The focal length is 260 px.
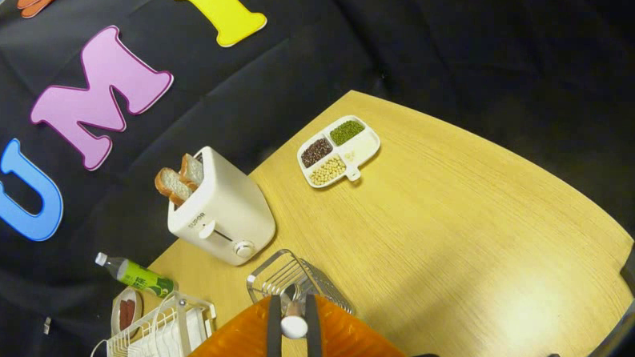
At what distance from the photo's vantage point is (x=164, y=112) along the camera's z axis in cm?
56.2

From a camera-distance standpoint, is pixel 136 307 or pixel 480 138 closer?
pixel 480 138

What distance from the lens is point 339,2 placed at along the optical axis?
630 mm

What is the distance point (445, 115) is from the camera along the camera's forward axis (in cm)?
78.4

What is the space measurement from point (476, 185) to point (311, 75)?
1.940 ft

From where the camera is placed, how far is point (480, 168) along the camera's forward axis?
0.314 meters

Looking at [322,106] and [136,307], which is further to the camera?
[322,106]

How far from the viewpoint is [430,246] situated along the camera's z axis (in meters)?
0.284

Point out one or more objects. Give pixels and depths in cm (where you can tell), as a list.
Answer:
- wire basket (277, 274)
- dish rack (153, 345): 38.0 cm

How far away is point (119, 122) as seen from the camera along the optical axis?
50.9 cm

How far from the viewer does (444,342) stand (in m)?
0.193

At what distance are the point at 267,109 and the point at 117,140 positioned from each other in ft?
1.382

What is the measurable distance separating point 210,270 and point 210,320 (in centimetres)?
13.3

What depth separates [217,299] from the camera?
0.401 m

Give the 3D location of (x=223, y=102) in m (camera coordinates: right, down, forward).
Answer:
(-0.240, -0.233, 0.629)

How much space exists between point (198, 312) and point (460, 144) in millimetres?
545

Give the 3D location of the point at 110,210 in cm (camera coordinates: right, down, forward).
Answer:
(-58.2, 9.2, 56.7)

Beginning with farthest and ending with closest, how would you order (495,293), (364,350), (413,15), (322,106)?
(322,106) → (413,15) → (495,293) → (364,350)
